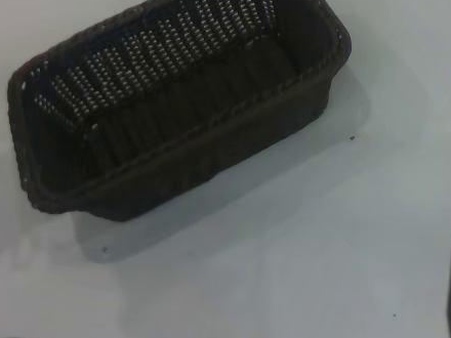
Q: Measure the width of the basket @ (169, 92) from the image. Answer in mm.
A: 173 mm
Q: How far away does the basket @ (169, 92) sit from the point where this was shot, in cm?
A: 64.5 cm
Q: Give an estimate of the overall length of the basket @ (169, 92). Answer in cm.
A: 28.6 cm
